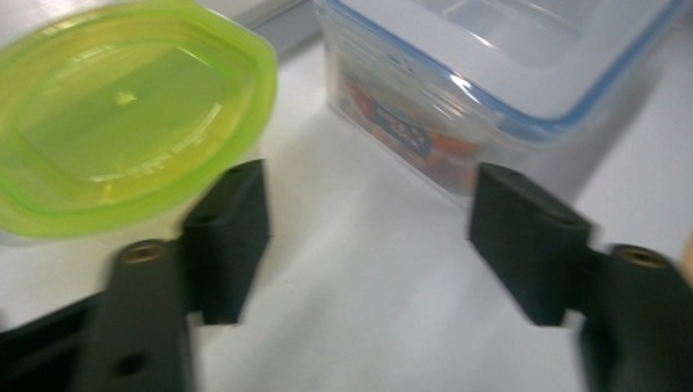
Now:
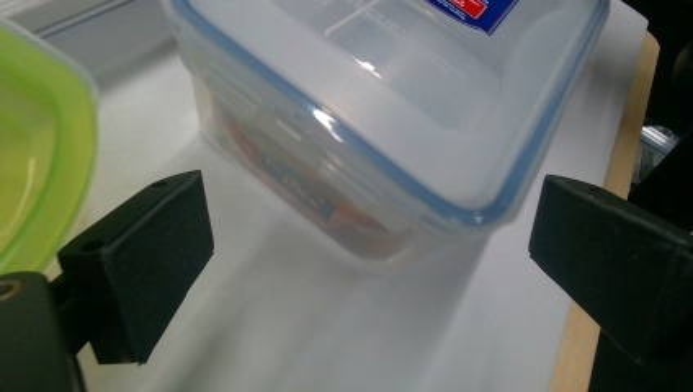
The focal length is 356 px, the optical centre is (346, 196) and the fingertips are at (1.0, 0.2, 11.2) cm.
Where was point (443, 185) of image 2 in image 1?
[524, 103]
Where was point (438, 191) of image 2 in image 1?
[519, 107]
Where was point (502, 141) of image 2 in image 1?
[582, 73]
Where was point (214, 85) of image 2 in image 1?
[346, 47]
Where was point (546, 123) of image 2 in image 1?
[630, 59]
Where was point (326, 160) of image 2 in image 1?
[425, 90]
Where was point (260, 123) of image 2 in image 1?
[376, 73]
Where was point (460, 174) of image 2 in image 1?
[539, 96]
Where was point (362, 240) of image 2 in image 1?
[454, 175]
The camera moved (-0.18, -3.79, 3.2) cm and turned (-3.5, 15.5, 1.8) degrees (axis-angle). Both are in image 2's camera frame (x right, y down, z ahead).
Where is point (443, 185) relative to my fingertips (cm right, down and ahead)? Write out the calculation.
In image 1: (524, 103)
Lens distortion: small
Corrected for the turn = (524, 103) rotated by (3.5, -15.5, -1.8) degrees = (415, 85)
Shift in y = 85 - 185 = -100 px
Pixels from centre = 85 - 196 = -111 px
Depth = (focal length * move down - pixels from centre * move ahead) / shift = (356 * (-3.79) - (-111) * 3.2) / (-100) = (-1349.24 - (-355.2)) / (-100) = -994.04 / (-100) = 9.9 cm
Right of the camera = (x - centre x) * depth / focal length = (443 - 346) * 9.9 / 356 = 2.7 cm
Down from the camera = (y - centre y) * depth / focal length = (185 - 196) * 9.9 / 356 = -0.3 cm
From the fingertips = (right, down, depth) - fingertips = (2.7, -0.3, 9.9) - (1.0, 0.2, 11.2) = (1.7, -0.5, -1.3) cm
Would the fingertips close on that exact spot? yes
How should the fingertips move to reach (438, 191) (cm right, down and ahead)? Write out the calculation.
In image 1: (519, 107)
Lens distortion: small
Corrected for the turn = (519, 107) rotated by (3.5, -15.5, -1.8) degrees = (410, 89)
Shift in y = 89 - 191 = -102 px
Pixels from centre = 89 - 196 = -107 px
Depth = (focal length * move down - pixels from centre * move ahead) / shift = (356 * (-3.79) - (-107) * 3.2) / (-102) = (-1349.24 - (-342.4)) / (-102) = -1006.84 / (-102) = 9.9 cm
Right of the camera = (x - centre x) * depth / focal length = (438 - 346) * 9.9 / 356 = 2.6 cm
Down from the camera = (y - centre y) * depth / focal length = (191 - 196) * 9.9 / 356 = -0.1 cm
From the fingertips = (right, down, depth) - fingertips = (2.6, -0.1, 9.9) - (1.0, 0.2, 11.2) = (1.6, -0.3, -1.3) cm
Would the fingertips close on that exact spot? yes
